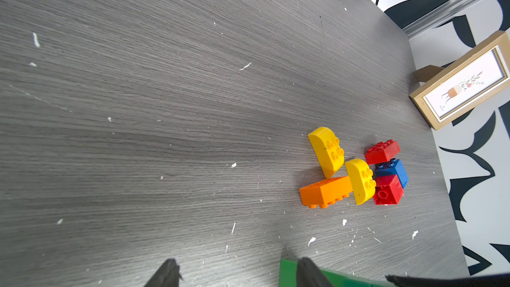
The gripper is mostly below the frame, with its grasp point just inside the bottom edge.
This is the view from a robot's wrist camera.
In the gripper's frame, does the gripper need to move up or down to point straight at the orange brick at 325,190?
down

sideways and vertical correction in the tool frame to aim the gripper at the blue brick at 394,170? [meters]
0.269 meters to the right / 0.093 meters down

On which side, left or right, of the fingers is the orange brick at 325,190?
right

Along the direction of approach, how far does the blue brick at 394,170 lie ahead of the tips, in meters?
about 0.237 meters

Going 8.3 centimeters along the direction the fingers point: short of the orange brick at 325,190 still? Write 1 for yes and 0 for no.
1

